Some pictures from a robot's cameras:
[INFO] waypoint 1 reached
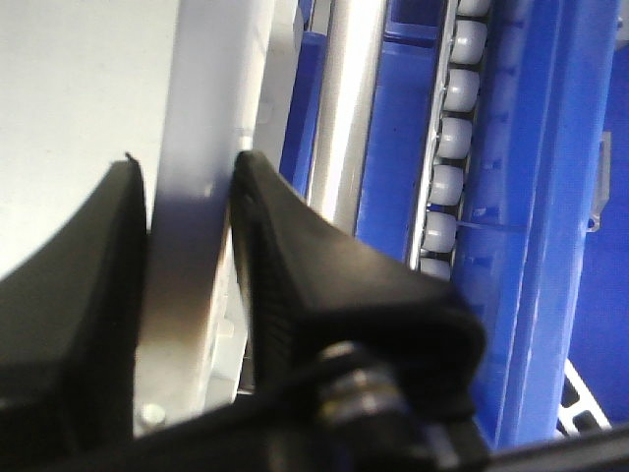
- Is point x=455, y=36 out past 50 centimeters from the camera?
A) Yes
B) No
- B
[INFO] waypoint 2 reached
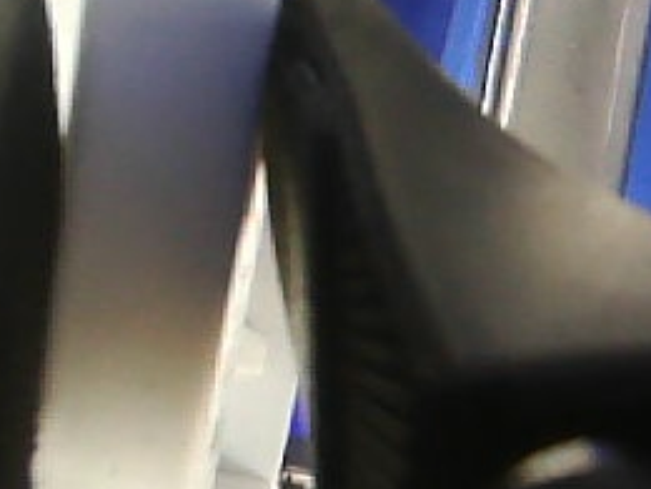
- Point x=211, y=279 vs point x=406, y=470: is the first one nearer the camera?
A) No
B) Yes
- A
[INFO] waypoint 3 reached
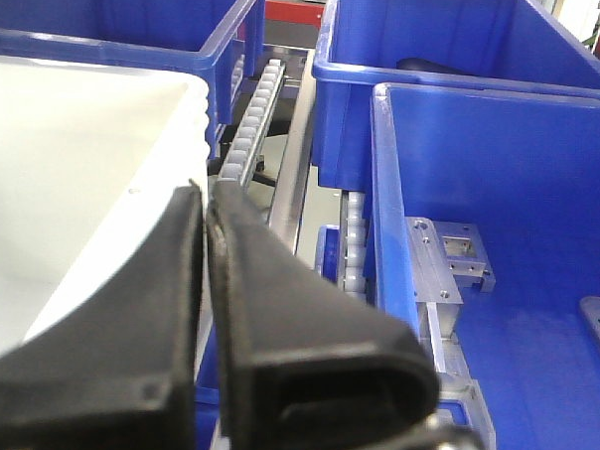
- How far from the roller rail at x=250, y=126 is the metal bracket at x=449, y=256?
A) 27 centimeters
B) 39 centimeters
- B
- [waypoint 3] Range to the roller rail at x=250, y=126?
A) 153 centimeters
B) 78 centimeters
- B
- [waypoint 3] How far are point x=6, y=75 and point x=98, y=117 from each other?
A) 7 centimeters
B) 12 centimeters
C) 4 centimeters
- A
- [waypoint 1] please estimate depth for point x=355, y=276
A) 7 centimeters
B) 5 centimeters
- A
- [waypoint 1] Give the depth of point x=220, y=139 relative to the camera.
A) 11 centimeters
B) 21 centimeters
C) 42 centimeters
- A
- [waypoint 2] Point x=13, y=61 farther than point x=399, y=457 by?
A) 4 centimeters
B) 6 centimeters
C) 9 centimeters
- A
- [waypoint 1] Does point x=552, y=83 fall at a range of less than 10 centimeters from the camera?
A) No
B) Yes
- A
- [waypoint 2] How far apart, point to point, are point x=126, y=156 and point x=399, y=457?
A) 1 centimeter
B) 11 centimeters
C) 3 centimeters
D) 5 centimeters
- D
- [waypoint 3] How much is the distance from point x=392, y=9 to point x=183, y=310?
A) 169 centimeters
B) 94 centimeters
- B
